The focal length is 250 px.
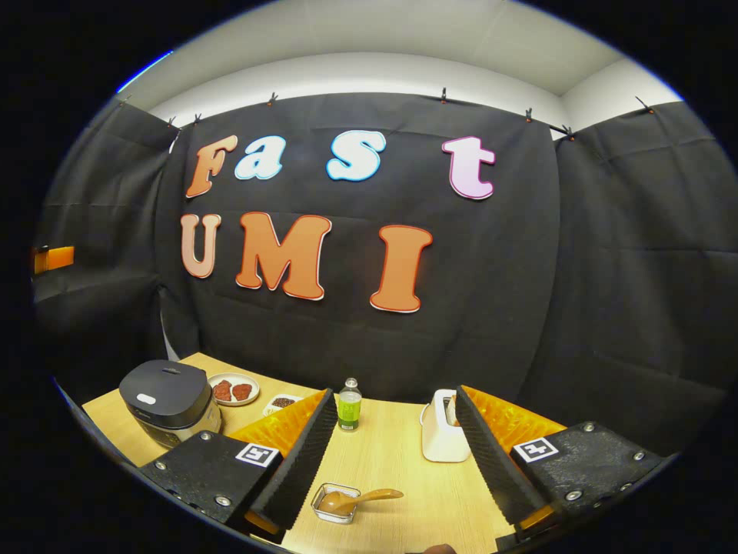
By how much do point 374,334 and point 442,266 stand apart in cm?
33.3

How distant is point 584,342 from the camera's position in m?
0.514

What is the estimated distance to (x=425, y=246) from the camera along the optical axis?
29.50 inches

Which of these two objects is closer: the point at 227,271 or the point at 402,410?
the point at 402,410

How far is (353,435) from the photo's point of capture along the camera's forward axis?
0.554m

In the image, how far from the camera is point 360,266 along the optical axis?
780 mm

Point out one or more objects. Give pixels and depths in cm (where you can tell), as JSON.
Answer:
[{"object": "white chopstick holder", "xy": [442, 438], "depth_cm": 40.6}, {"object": "small clear dish", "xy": [321, 503]}, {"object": "green bottle", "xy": [349, 405], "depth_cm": 55.6}, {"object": "counter", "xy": [397, 454], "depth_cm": 47.0}, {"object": "rice cooker", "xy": [168, 400]}]

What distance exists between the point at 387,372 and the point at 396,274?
1.269 feet

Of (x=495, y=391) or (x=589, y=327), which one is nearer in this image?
(x=589, y=327)

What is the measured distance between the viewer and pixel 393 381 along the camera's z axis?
2.614 ft

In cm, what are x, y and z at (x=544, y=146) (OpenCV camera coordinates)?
(69.3, -61.7, 67.1)

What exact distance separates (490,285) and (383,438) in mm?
623

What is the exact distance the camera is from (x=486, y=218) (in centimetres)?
71.5

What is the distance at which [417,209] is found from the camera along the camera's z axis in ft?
2.445

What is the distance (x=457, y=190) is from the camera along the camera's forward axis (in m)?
0.724

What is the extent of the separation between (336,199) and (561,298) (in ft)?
2.845

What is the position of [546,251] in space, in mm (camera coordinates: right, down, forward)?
(612, -104, 687)

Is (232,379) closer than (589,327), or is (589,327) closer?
(589,327)
